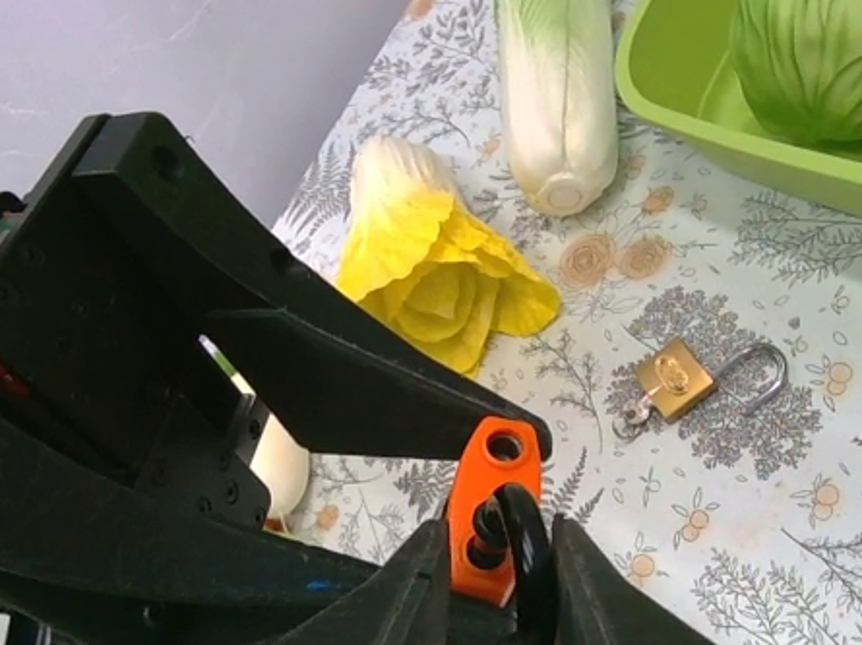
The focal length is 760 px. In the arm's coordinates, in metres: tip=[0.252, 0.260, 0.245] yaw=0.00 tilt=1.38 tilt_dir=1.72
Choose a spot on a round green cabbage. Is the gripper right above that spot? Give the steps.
Round green cabbage: pixel (835, 43)
Where the gripper would land: (499, 536)
Error right in the picture ≈ 0.072 m
Error up in the picture ≈ 0.243 m
Picture right, in the arm's axes = (cos(yaw), sin(yaw)) = (cos(0.00), sin(0.00)) = (1.000, 0.000)
Picture up, in the arm's axes = (-sin(yaw), cos(yaw)) = (0.000, 1.000)
Move = error right · picture right + error up · picture up = 0.072 · (1.000, 0.000) + 0.243 · (0.000, 1.000) = (0.072, 0.243) m
Target = tip + move = (0.252, 0.260) + (0.072, 0.243) = (0.324, 0.503) m
Distance to move = √(0.072² + 0.243²) = 0.253 m
Lined up (within 0.02 m)? 0.253 ≥ 0.02, so no
